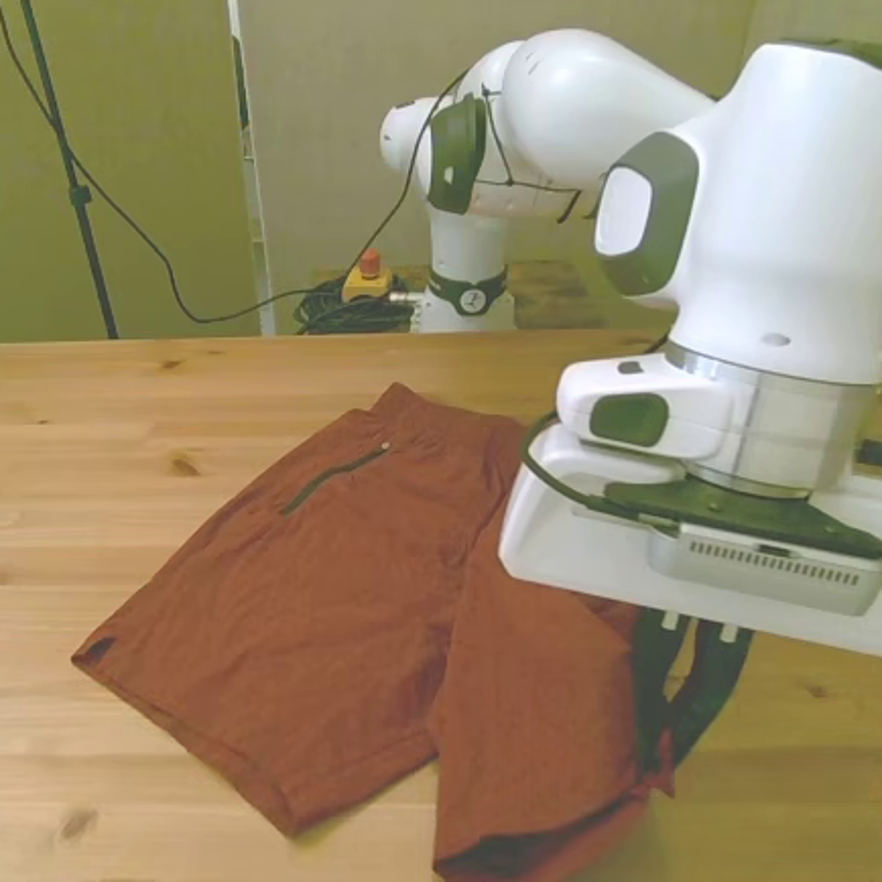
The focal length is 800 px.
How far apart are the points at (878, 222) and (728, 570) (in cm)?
16.0
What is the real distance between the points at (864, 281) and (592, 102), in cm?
30.5
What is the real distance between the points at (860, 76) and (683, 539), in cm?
20.0
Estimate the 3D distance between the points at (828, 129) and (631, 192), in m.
0.100
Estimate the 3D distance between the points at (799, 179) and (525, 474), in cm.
16.3
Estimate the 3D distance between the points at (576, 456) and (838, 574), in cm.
12.6
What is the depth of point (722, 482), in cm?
34.8
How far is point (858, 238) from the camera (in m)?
0.304
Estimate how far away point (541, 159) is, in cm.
60.8
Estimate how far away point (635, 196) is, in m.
0.388
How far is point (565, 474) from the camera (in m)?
0.371
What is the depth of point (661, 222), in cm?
37.1
